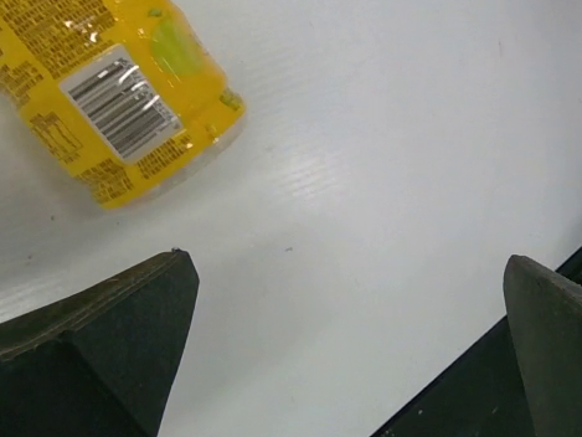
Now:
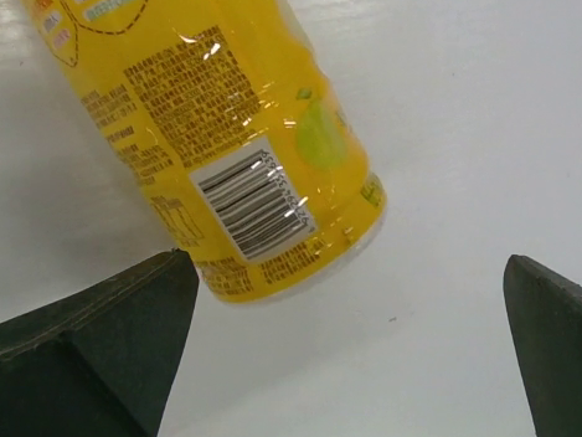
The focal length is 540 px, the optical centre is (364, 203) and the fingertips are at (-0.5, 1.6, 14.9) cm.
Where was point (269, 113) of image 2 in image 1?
[124, 27]
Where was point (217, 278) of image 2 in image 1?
[101, 185]
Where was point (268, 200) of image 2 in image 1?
[134, 102]
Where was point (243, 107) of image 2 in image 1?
[99, 21]
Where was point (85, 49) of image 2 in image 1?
out of view
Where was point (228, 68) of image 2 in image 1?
out of view
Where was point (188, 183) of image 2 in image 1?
[59, 93]
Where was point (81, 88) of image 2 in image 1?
out of view
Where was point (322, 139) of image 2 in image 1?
[175, 51]
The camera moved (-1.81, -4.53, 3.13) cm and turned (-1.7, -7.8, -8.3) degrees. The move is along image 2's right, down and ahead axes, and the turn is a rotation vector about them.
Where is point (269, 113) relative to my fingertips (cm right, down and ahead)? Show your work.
Match in image 1: (124, 27)
Lens distortion: small
Corrected for the turn = (124, 27) rotated by (1.7, 7.8, 8.3) degrees = (233, -9)
Shift in y = -9 - 113 = -122 px
Pixels from centre = -9 - 203 = -212 px
Depth = (focal length * move down - pixels from centre * move ahead) / shift = (540 * (-4.53) - (-212) * 3.13) / (-122) = (-2446.2 - (-663.56)) / (-122) = -1782.64 / (-122) = 14.6 cm
Right of the camera = (x - centre x) * depth / focal length = (269 - 364) * 14.6 / 540 = -2.6 cm
Down from the camera = (y - centre y) * depth / focal length = (113 - 203) * 14.6 / 540 = -2.4 cm
Offset = (right, down, depth) - fingertips = (-2.6, -2.4, 14.6) - (-0.5, 1.6, 14.9) = (-2.1, -4.0, -0.3) cm
Between the fingers? no
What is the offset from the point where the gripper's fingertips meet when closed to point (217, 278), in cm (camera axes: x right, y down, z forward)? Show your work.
Match in image 1: (101, 185)
Lens distortion: small
Corrected for the turn = (101, 185) rotated by (1.7, 7.8, 8.3) degrees = (192, 140)
Shift in y = 140 - 278 = -138 px
Pixels from centre = 140 - 203 = -63 px
Depth = (focal length * move down - pixels from centre * move ahead) / shift = (540 * (-4.53) - (-63) * 3.13) / (-138) = (-2446.2 - (-197.19)) / (-138) = -2249.01 / (-138) = 16.3 cm
Right of the camera = (x - centre x) * depth / focal length = (217 - 364) * 16.3 / 540 = -4.4 cm
Down from the camera = (y - centre y) * depth / focal length = (278 - 203) * 16.3 / 540 = 2.3 cm
Offset = (right, down, depth) - fingertips = (-4.4, 2.3, 16.3) - (-0.5, 1.6, 14.9) = (-3.9, 0.7, 1.4) cm
Between the fingers? maybe
